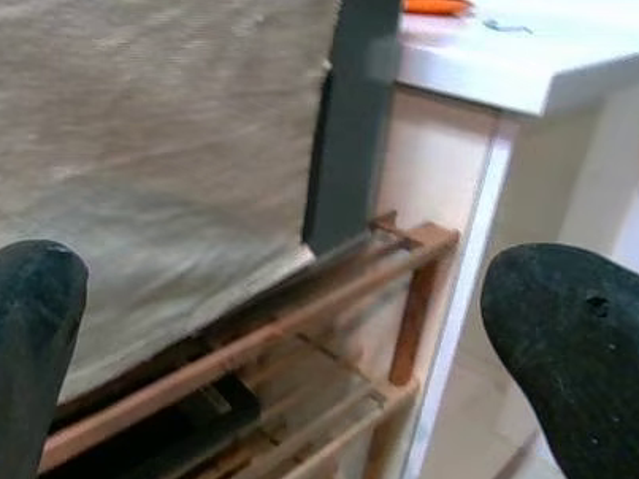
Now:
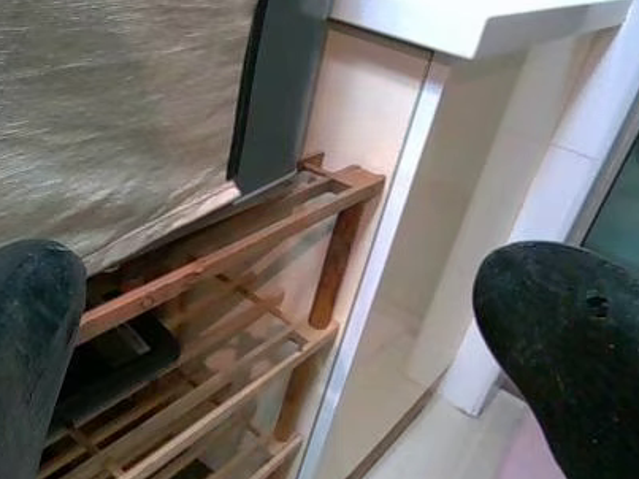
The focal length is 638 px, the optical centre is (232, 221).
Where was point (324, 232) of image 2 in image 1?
[400, 289]
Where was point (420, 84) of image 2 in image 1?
[490, 141]
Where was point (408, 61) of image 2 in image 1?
[476, 119]
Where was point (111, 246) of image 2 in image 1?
[195, 312]
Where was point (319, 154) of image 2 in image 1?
[391, 214]
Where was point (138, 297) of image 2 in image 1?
[221, 358]
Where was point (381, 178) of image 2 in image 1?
[454, 233]
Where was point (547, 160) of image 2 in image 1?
[635, 206]
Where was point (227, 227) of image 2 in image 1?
[305, 289]
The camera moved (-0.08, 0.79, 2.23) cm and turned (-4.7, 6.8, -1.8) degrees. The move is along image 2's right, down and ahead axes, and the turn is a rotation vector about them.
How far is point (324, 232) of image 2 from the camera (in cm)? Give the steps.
Same point in image 1: (400, 289)
Lens distortion: small
Corrected for the turn = (400, 289) rotated by (4.7, -6.8, 1.8) degrees = (319, 239)
Parallax in y = 239 - 232 = 7 px, too small to triangulate
Estimated depth ≈ 64.3 cm
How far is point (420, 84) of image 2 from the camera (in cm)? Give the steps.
Same point in image 1: (490, 141)
Lens distortion: small
Corrected for the turn = (490, 141) rotated by (4.7, -6.8, 1.8) degrees = (411, 98)
Parallax in y = 98 - 84 = 14 px
Pixels from centre = 98 - 221 = -123 px
Depth = (focal length × move down - pixels from centre × move ahead) / parallax = (638 × 0.79 - (-123) × 2.23) / 14 = (504.02 - (-274.29)) / 14 = 778.31 / 14 = 55.6 cm
